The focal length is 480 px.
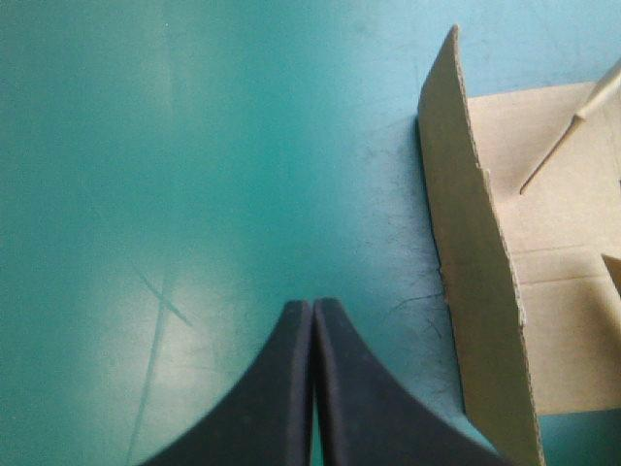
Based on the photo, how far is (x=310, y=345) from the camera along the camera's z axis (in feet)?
0.312

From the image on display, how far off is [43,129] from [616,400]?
366 mm

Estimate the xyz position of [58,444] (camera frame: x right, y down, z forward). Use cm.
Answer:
(-14.4, 13.7, 28.2)

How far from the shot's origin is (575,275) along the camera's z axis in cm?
25.5

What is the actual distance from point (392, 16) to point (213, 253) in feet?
0.589

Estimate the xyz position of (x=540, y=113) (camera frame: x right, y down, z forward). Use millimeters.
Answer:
(131, -54, 272)

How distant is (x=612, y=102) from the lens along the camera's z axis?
267 mm

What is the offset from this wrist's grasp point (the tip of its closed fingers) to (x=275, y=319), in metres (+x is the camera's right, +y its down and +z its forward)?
(-0.020, 0.032, 0.154)

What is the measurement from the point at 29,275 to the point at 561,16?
353 mm

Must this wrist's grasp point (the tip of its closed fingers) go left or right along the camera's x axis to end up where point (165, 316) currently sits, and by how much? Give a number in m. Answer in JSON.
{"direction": "left", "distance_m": 0.085}

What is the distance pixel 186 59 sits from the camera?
0.307 m

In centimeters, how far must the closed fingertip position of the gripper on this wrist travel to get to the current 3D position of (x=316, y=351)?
2.5

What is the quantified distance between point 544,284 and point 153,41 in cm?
27.6

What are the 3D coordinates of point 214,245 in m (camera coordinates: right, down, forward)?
(-0.055, 0.022, 0.286)

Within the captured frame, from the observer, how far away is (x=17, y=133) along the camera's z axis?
31.6 cm

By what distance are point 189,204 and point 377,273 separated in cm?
12.0

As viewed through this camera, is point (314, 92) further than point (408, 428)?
Yes

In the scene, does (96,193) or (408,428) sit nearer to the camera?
(408,428)

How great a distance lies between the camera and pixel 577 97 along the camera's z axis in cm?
27.0

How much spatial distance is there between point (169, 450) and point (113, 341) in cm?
24.9

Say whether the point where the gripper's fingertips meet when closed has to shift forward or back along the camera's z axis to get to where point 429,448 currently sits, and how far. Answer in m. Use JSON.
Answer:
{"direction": "back", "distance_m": 0.060}

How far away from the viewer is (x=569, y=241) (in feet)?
0.848

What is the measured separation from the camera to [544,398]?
0.249 m

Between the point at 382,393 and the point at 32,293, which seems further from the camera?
the point at 32,293

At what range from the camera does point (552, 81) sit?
274 millimetres
